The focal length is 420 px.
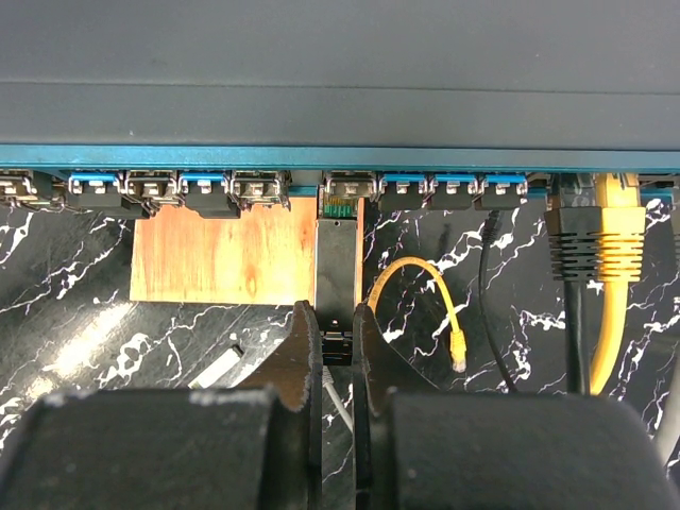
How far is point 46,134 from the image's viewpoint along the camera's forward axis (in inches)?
4.05

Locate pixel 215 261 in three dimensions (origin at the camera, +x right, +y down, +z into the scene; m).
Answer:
(-0.125, 0.002, 0.404)

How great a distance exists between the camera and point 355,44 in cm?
11.0

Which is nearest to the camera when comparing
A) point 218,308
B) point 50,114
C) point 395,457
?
point 395,457

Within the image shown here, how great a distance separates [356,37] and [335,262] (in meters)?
0.066

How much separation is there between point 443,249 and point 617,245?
31.8cm

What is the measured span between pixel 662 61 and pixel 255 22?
0.113 metres

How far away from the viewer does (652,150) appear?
0.113 m

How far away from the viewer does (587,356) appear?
0.407 ft

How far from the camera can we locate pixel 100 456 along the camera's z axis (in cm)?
3.1

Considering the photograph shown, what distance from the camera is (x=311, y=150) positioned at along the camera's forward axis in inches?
4.21

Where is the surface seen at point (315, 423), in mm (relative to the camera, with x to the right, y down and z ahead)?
(-6, 35, 89)

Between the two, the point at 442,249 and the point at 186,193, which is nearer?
the point at 186,193

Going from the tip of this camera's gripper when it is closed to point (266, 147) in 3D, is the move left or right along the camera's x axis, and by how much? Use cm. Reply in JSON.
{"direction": "left", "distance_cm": 1.8}

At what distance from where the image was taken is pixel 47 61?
10.5 cm

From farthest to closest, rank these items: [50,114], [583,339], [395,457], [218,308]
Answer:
[218,308], [583,339], [50,114], [395,457]

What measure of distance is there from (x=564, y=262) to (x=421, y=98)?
65 mm

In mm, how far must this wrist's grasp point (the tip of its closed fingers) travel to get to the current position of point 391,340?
290

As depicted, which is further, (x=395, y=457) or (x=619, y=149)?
(x=619, y=149)

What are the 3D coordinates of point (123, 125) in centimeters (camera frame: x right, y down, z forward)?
(-5.6, -3.4, 10.4)

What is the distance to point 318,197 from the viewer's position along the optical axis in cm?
13.3

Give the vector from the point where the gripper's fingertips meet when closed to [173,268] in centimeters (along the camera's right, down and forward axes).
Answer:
(-16.3, -1.1, 25.1)

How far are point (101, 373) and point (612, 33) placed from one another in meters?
0.453

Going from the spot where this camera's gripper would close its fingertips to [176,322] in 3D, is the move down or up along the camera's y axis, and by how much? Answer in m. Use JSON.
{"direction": "down", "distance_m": 0.042}

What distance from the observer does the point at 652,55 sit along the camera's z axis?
4.52 inches

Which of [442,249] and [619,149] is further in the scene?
[442,249]

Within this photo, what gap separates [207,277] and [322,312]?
29.3 centimetres
